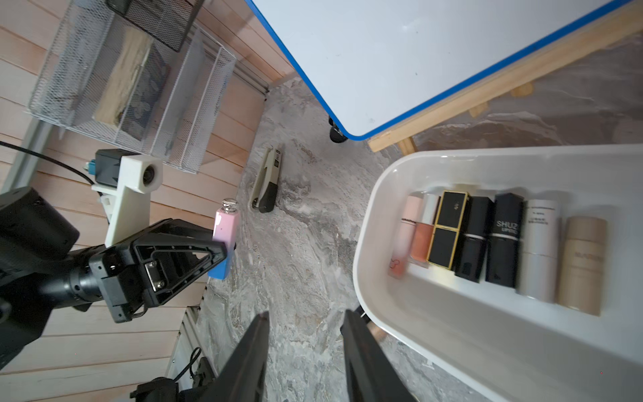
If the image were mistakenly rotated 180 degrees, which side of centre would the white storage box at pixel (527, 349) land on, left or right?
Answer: left
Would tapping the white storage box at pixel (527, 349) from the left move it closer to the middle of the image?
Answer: no
